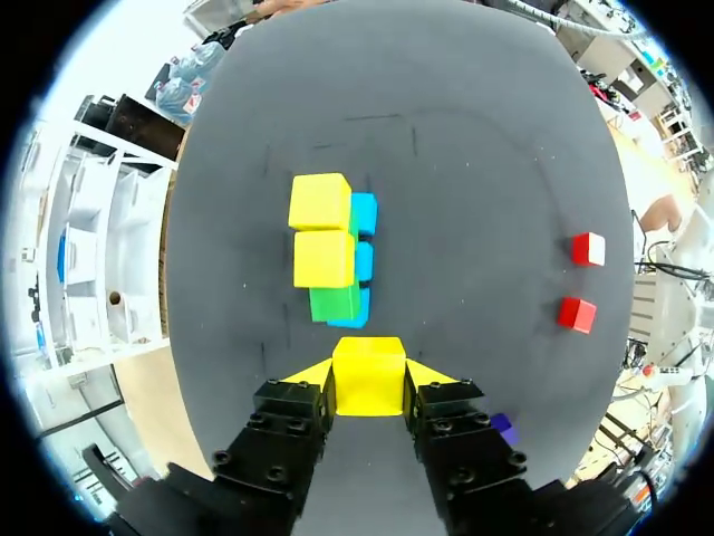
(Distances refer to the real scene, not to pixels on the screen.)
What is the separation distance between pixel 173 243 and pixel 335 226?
282 mm

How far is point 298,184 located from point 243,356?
207 millimetres

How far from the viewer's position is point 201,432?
0.807 feet

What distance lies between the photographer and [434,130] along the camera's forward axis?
203mm

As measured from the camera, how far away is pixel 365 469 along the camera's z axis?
0.21 m

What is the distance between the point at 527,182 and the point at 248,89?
15.31 inches

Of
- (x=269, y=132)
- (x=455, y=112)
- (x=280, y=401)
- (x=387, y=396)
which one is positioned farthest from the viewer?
(x=269, y=132)

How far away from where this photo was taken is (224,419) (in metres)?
0.24

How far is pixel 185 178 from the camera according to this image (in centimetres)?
24.5

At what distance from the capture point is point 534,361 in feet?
0.62

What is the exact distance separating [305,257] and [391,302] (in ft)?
0.34

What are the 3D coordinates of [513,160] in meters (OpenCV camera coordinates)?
(0.154, -0.119, 0.192)

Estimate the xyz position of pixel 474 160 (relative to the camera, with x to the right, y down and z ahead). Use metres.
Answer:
(0.107, -0.113, 0.198)

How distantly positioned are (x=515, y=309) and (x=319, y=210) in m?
0.20

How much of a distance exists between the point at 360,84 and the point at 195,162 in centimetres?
25.0

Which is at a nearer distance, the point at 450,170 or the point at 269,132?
the point at 450,170

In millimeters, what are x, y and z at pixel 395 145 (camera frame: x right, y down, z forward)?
(27, -127, 209)

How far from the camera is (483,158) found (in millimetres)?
197

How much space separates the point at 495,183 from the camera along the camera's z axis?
0.643ft

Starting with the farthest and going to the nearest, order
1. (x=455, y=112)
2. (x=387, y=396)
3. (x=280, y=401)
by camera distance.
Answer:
(x=455, y=112) > (x=387, y=396) > (x=280, y=401)

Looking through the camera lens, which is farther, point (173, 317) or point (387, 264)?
point (173, 317)

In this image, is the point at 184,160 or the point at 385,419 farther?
the point at 184,160

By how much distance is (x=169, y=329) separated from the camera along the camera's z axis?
0.815ft
